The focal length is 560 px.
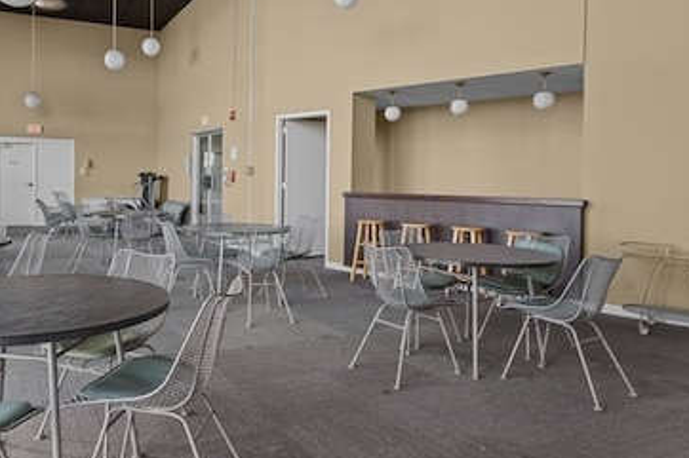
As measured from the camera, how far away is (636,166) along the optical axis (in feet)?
17.9

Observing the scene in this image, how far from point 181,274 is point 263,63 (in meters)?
3.69

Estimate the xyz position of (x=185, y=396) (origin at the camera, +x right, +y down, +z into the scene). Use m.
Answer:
(-0.55, 0.57, 1.91)

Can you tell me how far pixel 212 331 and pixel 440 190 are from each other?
6.96m

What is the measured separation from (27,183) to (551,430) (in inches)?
439

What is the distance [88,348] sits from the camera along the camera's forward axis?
7.61ft

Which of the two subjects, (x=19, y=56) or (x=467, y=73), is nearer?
(x=467, y=73)

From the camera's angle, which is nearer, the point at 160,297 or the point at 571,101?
the point at 160,297

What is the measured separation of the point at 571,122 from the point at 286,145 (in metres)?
3.73

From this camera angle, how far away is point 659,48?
5232 mm

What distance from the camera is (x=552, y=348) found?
14.4 feet

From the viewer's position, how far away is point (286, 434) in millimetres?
2745

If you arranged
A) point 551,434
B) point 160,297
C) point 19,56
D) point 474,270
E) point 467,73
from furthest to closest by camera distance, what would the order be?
point 19,56 → point 467,73 → point 474,270 → point 551,434 → point 160,297

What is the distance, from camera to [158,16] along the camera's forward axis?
37.0 ft

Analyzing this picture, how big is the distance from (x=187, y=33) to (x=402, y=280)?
8.94 metres

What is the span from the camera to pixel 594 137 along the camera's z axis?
18.5ft

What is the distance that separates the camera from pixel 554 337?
185 inches

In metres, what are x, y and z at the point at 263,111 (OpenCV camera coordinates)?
(-1.29, -1.85, 8.59)

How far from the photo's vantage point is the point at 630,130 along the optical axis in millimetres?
5456

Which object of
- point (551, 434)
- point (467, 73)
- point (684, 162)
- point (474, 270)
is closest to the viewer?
point (551, 434)

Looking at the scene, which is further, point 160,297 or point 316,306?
point 316,306

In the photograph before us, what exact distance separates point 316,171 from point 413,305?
518 centimetres

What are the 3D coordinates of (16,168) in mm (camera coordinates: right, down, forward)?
(-6842, -1258, 10746)
